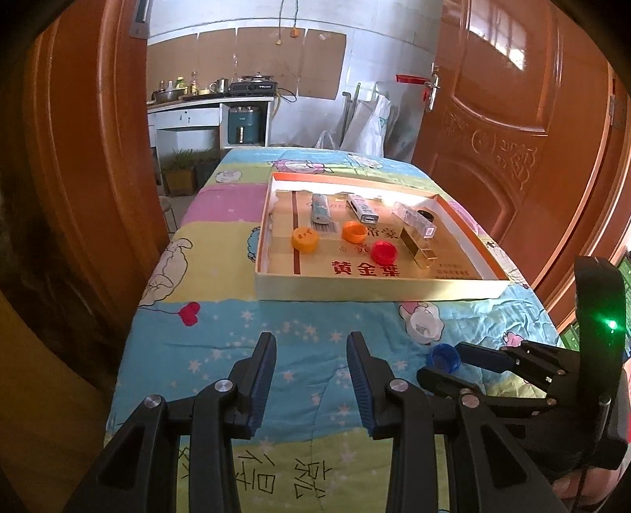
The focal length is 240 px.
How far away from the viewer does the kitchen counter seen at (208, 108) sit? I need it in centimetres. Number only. 127.8
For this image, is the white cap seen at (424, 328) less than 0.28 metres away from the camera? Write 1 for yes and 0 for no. 1
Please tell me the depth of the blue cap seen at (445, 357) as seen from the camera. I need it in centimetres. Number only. 17.9
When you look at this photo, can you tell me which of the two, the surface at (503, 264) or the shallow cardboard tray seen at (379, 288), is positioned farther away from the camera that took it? surface at (503, 264)
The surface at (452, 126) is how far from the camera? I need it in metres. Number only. 0.757
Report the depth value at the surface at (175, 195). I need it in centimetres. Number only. 165.5
